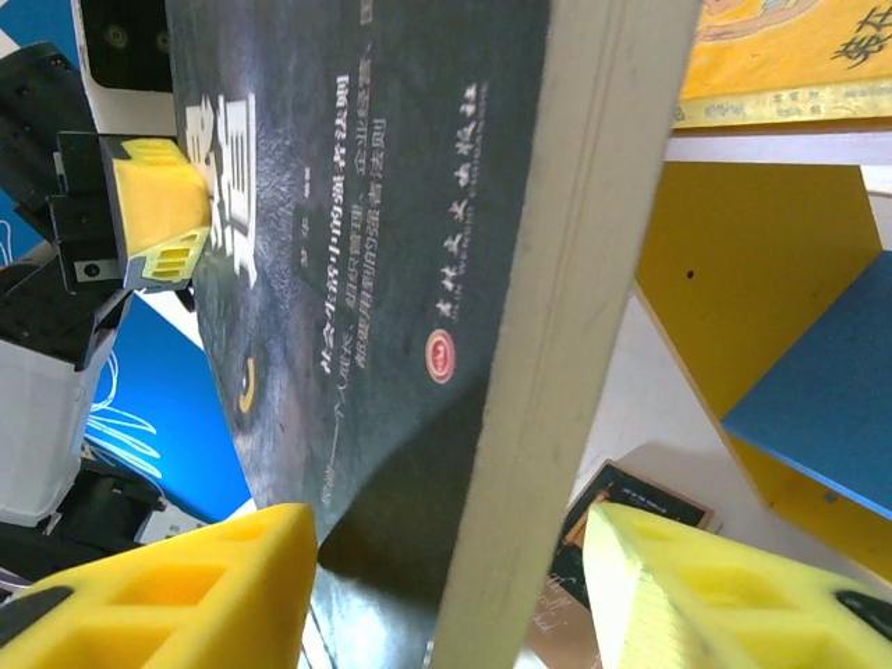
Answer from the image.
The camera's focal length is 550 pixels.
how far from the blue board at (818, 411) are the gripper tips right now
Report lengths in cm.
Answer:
I'd put it at 39.3 cm.
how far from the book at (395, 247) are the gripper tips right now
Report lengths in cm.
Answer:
I'd put it at 5.2 cm.
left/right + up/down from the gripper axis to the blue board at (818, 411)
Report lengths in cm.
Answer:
Move the gripper 26.2 cm to the right and 14.9 cm down.
